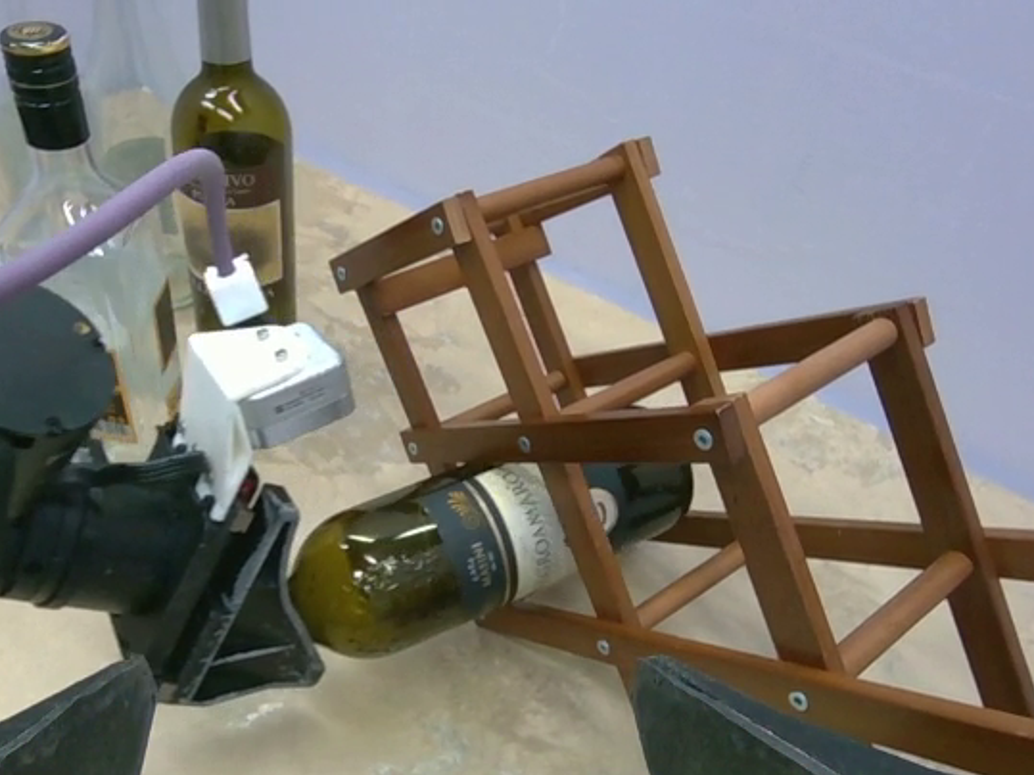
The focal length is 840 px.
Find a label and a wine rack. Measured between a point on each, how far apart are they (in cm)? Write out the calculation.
Label: pixel (507, 551), depth ≈ 39.0 cm
Wine rack: pixel (467, 248), depth ≈ 35.2 cm
Gap in the image plane ≈ 13.3 cm
Depth gap = 39.0 − 35.2 = 3.8 cm
Distance = √(gap in the image plane² + depth gap²) = √(13.3² + 3.8²) = 13.8 cm
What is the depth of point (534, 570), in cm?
39.9
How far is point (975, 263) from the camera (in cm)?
55.4
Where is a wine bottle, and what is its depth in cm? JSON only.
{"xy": [231, 116], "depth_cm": 49.0}
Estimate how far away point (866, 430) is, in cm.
64.1
